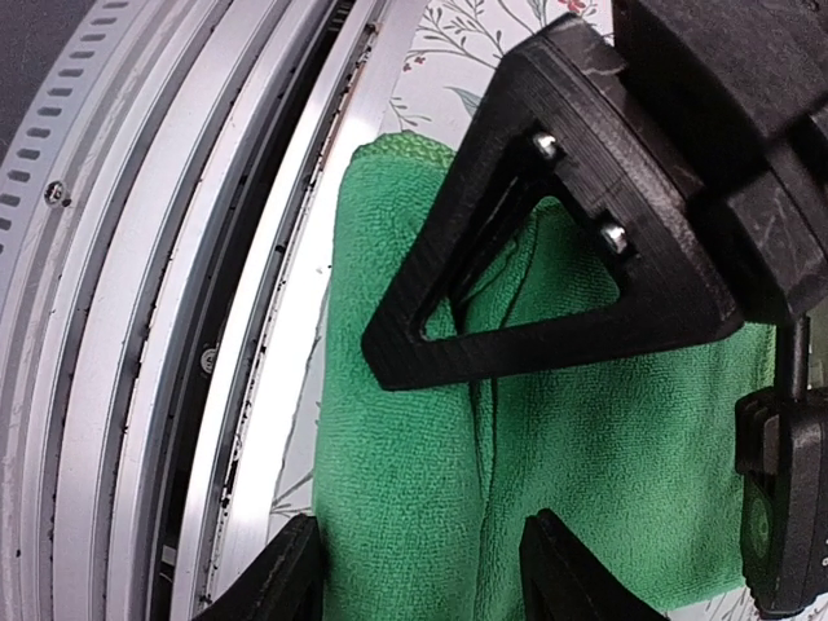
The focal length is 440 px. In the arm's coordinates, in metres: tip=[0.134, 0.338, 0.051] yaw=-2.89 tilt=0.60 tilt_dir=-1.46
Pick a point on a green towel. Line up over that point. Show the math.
Green towel: pixel (432, 478)
Spot straight below the gripper: (421, 532)
Gap right in the image: about 0.003 m
Gap up in the image: about 0.014 m
Image right, in the arm's axes = (cos(yaw), sin(yaw)) = (cos(-2.89), sin(-2.89)) = (-0.969, -0.249)
Image up, in the arm's axes = (-sin(yaw), cos(yaw)) = (0.249, -0.969)
Move = gap right * image right + gap up * image up = 0.003 * (-0.969, -0.249) + 0.014 * (0.249, -0.969) = (0.001, -0.014) m
New position = tip + move = (0.134, 0.338) + (0.001, -0.014) = (0.135, 0.324) m
Distance to move = sqrt(0.001^2 + (-0.014)^2) = 0.014 m
Lined up before moving (within 0.02 m)? 0.014 < 0.02, so yes
